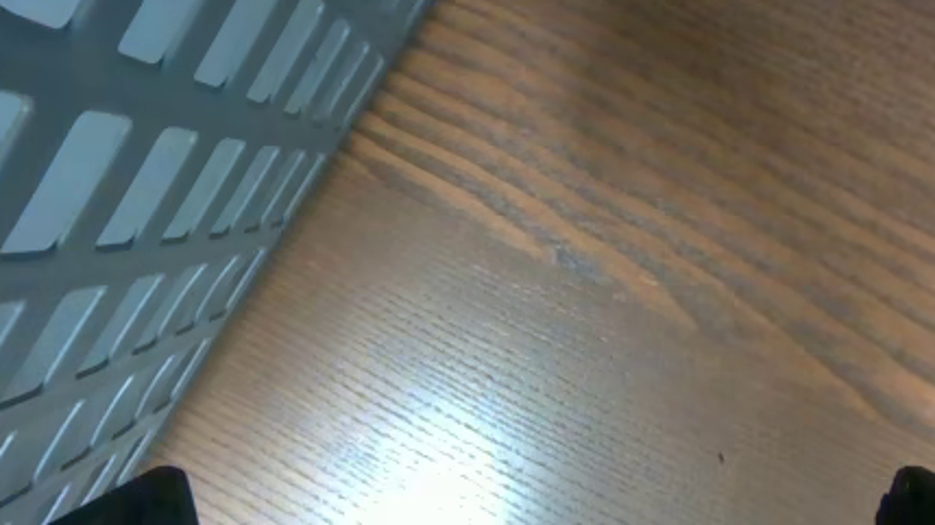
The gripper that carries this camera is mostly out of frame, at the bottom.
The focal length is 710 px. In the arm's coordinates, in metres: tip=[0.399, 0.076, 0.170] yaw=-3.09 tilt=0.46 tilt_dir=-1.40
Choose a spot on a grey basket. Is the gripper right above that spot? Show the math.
Grey basket: at (120, 29)
Spot straight below the gripper: (554, 347)
Gap right in the picture ≈ -0.061 m
Gap up in the picture ≈ 0.067 m
Picture right, in the arm's axes = (cos(yaw), sin(yaw)) = (cos(-3.09), sin(-3.09)) = (-0.999, -0.052)
Picture up, in the arm's axes = (-sin(yaw), cos(yaw)) = (0.052, -0.999)
Move = gap right · picture right + gap up · picture up = -0.061 · (-0.999, -0.052) + 0.067 · (0.052, -0.999) = (0.064, -0.064) m
Goal = tip + move = (0.399, 0.076) + (0.064, -0.064) = (0.463, 0.012) m
Distance to move = √(0.064² + (-0.064)²) = 0.091 m
Lined up (within 0.02 m)? 0.091 ≥ 0.02, so no
